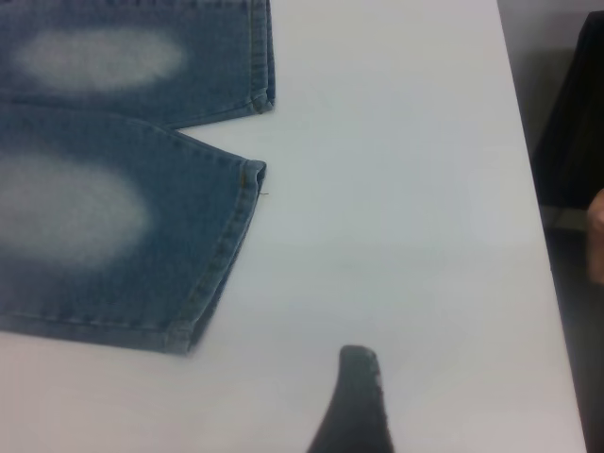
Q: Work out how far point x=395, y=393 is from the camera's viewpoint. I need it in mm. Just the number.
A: 409
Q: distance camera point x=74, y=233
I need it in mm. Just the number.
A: 484
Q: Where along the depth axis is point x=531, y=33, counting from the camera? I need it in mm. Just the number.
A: 835
